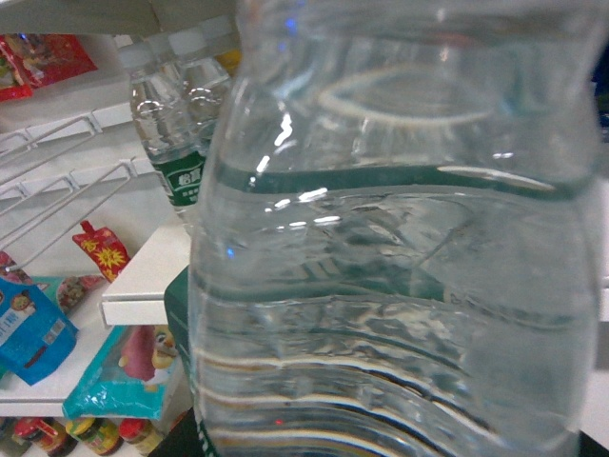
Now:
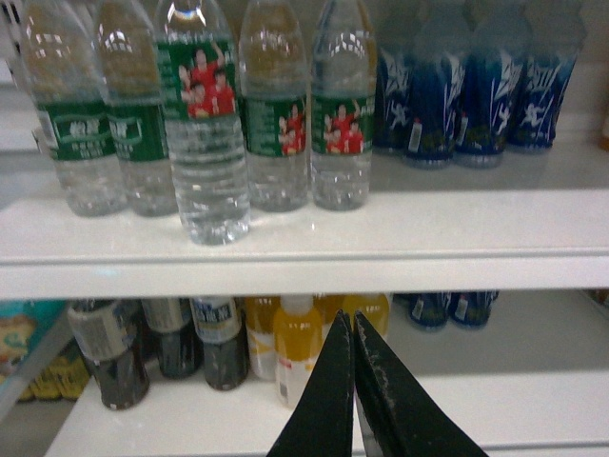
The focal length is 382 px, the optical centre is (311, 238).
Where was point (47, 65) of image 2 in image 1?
[153, 132]
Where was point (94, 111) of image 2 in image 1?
[194, 163]
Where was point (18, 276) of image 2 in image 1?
[161, 308]
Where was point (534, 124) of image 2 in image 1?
out of view
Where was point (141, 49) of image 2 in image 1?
[219, 104]
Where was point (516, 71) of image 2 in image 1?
out of view
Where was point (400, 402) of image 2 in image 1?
on the gripper
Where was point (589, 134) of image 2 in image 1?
out of view
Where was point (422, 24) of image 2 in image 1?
out of view
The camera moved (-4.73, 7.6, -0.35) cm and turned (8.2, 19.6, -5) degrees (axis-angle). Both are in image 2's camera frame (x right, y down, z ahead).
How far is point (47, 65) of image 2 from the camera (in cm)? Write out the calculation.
Same point in image 1: (153, 132)
Lens distortion: small
Without the rotation = (153, 132) rotated by (-8.2, -19.6, 5) degrees = (-13, 150)
Disparity in y = 150 - 65 = 85 px
Pixels from centre = 150 - 238 = -88 px
Depth = (focal length * move down - pixels from centre * move ahead) / disparity = (382 * 7.6 - (-88) * (-0.35)) / 85 = (2903.2 - 30.8) / 85 = 2872.4 / 85 = 33.8 cm
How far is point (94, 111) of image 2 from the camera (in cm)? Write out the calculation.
Same point in image 1: (194, 163)
Lens distortion: small
Without the rotation = (194, 163) rotated by (-8.2, -19.6, 5) degrees = (38, 193)
Disparity in y = 193 - 111 = 82 px
Pixels from centre = 193 - 238 = -45 px
Depth = (focal length * move down - pixels from centre * move ahead) / disparity = (382 * 7.6 - (-45) * (-0.35)) / 82 = (2903.2 - 15.75) / 82 = 2887.45 / 82 = 35.2 cm
